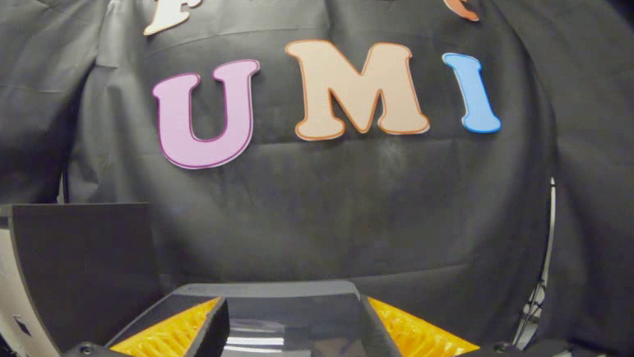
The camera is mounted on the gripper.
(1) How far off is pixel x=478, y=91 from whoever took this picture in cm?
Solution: 63.9 cm
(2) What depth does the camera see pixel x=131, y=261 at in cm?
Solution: 35.1 cm
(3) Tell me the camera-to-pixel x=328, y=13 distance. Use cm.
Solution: 62.1 cm
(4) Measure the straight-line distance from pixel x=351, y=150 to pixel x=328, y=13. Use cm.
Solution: 46.4 cm
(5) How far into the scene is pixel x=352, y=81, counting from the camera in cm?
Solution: 58.4 cm
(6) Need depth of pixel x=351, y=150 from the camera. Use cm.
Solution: 59.1 cm
